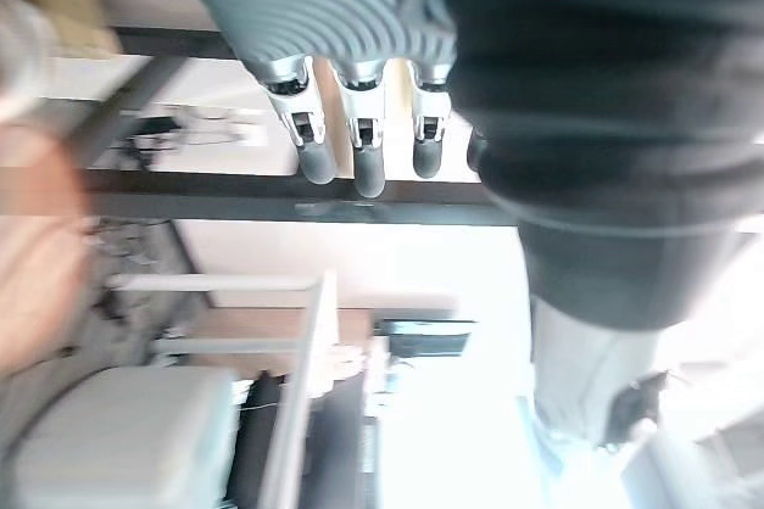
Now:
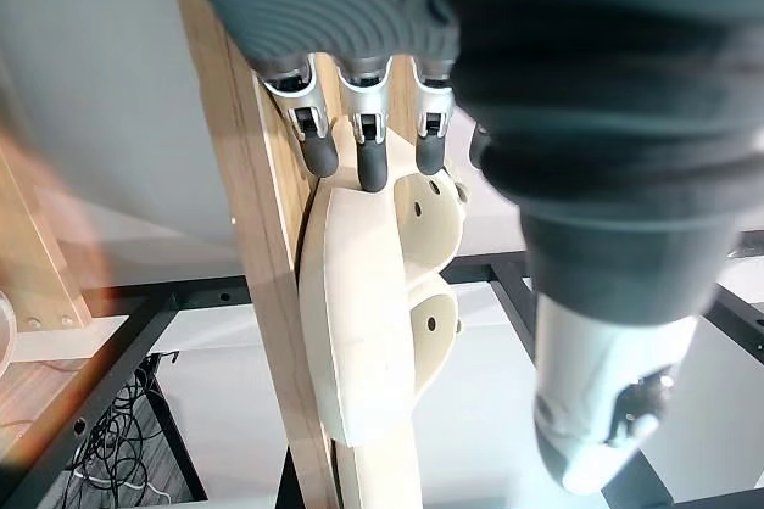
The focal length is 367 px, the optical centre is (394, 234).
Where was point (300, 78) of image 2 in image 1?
on the gripper
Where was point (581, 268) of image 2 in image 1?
on the gripper
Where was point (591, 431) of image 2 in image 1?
on the gripper
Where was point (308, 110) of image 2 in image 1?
on the gripper
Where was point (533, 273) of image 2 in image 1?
on the gripper
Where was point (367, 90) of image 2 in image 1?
on the gripper
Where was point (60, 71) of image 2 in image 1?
out of view
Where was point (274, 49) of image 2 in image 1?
on the gripper
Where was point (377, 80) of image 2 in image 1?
on the gripper
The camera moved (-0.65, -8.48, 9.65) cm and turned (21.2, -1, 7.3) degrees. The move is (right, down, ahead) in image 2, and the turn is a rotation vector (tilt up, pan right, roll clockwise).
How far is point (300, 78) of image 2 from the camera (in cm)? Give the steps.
In image 1: it moves with the camera, so can't triangulate
Depth ≈ 9.8 cm
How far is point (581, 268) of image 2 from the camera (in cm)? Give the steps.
In image 1: it moves with the camera, so can't triangulate
Depth ≈ 6.1 cm
